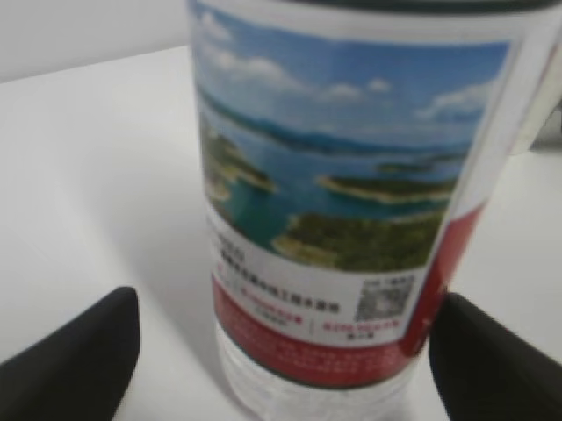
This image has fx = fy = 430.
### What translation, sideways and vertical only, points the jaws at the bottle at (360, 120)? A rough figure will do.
1 cm right, then 6 cm up

